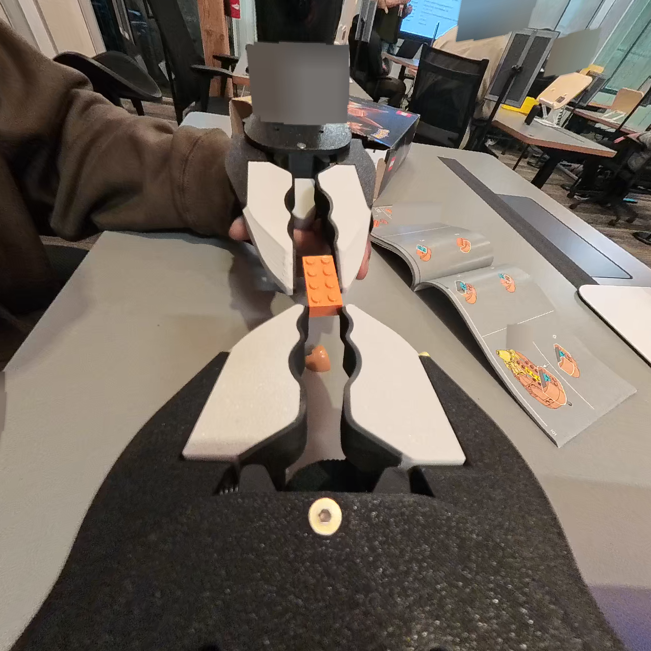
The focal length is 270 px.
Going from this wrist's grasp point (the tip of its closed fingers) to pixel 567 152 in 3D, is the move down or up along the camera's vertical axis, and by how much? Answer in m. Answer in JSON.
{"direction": "up", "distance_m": 1.240}

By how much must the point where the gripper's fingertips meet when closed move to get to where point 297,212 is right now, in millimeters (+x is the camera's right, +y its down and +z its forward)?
(-20, -74, 55)

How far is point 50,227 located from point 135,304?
0.17 metres

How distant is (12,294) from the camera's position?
24.6cm

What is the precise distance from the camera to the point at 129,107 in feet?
6.12

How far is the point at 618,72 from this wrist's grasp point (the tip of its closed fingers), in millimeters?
7459

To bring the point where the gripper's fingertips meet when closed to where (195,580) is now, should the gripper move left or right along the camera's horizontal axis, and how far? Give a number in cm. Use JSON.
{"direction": "left", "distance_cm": 2.0}

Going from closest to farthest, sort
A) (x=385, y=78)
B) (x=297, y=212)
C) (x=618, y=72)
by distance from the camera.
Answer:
(x=297, y=212), (x=385, y=78), (x=618, y=72)

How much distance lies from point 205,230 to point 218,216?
0.085 ft

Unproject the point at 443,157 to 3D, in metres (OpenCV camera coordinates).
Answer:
(0.285, -0.405, 0.659)

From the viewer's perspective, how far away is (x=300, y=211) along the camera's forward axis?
0.20 metres

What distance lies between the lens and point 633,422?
23.1 centimetres

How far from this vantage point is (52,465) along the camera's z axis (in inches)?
5.93

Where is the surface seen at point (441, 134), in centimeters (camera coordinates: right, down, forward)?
(79.2, -130.4, 186.4)

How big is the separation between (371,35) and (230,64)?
2053mm

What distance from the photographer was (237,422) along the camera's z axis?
0.233ft

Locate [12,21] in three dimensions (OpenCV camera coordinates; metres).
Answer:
(-2.162, -2.096, 1.885)

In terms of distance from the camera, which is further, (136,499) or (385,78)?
(385,78)

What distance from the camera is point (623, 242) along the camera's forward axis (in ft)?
8.71

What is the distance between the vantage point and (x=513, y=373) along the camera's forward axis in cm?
23.8

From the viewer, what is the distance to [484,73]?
1539mm

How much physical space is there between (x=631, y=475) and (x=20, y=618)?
363 millimetres

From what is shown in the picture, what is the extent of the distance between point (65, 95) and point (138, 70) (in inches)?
8.43

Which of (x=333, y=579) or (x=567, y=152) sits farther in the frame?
(x=567, y=152)

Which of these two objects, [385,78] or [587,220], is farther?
[385,78]

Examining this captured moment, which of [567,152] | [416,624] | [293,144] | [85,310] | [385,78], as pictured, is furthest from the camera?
[385,78]

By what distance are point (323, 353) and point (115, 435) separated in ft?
0.46
